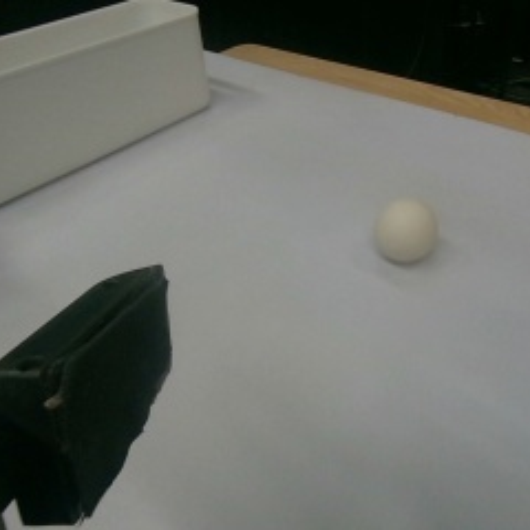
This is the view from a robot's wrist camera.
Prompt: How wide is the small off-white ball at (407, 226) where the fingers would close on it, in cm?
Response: 3.6 centimeters

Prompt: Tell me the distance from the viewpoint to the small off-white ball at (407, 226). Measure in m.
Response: 0.285 meters

